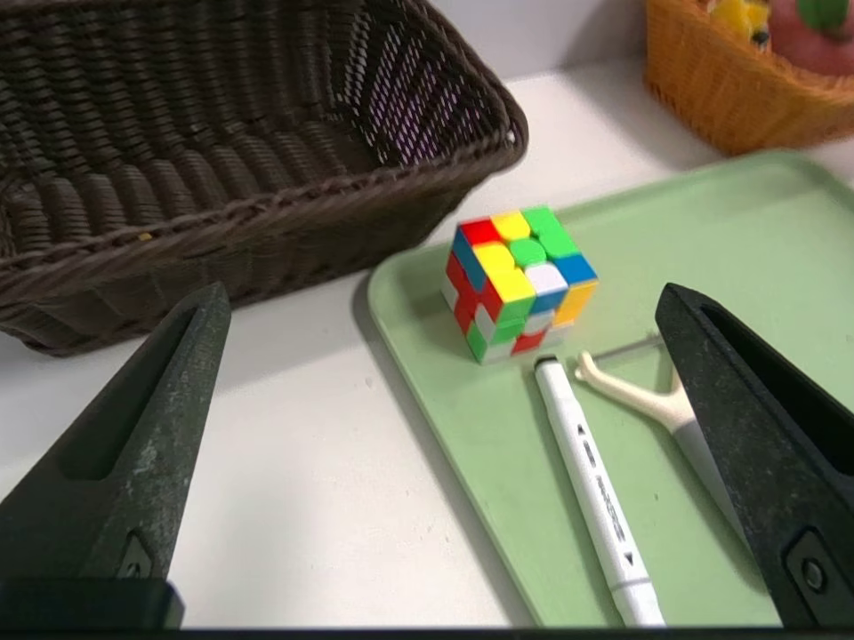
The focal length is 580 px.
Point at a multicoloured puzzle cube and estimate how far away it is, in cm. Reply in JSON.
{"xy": [521, 281], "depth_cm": 27.8}
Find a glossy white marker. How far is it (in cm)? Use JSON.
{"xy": [628, 576], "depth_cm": 23.8}
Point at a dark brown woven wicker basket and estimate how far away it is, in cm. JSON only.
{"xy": [106, 154], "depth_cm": 36.6}
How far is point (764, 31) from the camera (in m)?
0.442
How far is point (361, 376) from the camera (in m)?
0.305
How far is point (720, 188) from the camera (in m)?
0.418
